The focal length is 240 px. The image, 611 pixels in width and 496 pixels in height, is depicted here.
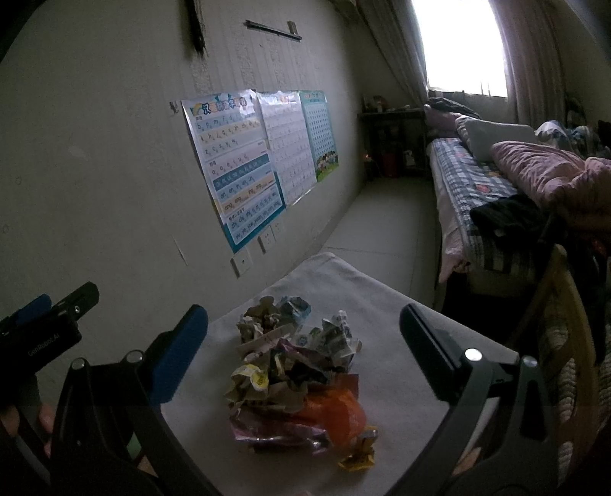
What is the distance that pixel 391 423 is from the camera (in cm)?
23.9

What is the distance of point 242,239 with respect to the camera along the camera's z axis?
889 mm

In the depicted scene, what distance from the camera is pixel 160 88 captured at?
1.608 ft

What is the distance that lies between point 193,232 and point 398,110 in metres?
2.27

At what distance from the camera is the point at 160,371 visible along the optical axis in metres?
0.06

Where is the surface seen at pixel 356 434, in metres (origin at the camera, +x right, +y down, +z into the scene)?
(0.066, 0.253, 0.222)

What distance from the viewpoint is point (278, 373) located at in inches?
11.00

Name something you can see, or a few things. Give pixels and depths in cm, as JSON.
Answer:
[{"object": "cloth-covered table", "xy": [382, 305], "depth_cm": 44.0}]

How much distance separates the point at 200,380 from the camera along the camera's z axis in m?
0.36

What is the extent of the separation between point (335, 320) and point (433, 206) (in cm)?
162.8

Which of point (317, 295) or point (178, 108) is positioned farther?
point (178, 108)

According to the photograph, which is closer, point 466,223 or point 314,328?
point 314,328

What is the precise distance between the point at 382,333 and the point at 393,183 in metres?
2.08

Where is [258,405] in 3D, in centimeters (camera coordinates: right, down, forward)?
(-6.3, 22.3, 25.5)

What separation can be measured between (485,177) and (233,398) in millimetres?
1145

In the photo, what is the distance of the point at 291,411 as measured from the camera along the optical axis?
244mm

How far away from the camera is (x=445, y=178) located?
3.001ft

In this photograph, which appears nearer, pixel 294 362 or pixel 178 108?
pixel 294 362
